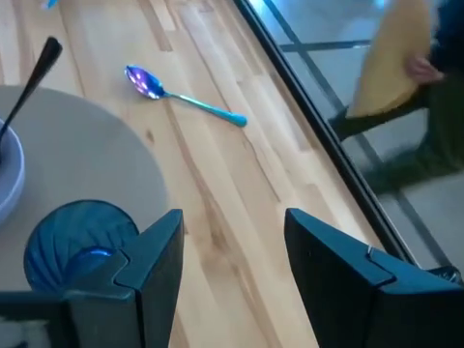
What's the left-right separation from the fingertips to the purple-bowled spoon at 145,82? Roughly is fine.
11 cm left to line up with the purple-bowled spoon at 145,82.

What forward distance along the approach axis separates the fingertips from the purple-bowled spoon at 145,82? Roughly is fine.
Approx. 39 cm.

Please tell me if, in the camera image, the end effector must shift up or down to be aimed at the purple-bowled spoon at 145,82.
The gripper should go up.

